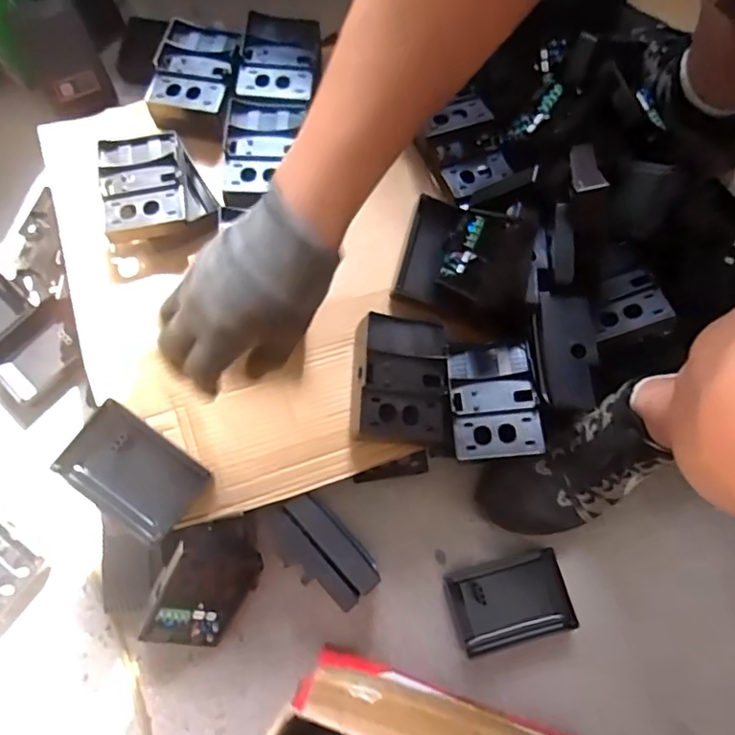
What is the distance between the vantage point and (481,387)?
0.57 m

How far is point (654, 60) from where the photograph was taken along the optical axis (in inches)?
27.27

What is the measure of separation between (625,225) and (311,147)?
432mm

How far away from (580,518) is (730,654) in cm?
22.4

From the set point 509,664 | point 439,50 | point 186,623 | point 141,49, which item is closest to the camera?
point 439,50

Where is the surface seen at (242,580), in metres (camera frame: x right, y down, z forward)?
(-0.129, 0.220, 0.559)

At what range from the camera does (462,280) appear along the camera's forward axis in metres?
0.58

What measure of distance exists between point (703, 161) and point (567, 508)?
45.2 cm

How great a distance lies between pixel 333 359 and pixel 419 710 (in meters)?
0.34

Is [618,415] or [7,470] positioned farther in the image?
[7,470]

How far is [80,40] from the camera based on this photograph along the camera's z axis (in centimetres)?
71.9

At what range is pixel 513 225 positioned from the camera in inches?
22.66

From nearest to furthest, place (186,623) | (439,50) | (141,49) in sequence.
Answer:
1. (439,50)
2. (186,623)
3. (141,49)

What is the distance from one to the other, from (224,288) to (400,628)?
444mm

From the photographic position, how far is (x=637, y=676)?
2.009 feet

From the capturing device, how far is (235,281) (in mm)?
353

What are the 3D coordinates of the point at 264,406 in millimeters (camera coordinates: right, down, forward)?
(-105, 40, 560)

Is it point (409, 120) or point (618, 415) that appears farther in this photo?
point (618, 415)

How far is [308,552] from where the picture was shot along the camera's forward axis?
1.828ft

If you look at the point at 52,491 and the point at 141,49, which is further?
the point at 141,49

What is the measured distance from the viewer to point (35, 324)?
68.3 centimetres

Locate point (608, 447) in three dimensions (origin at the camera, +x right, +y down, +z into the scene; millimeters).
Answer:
(242, 81, 554)

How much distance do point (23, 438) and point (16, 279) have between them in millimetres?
203
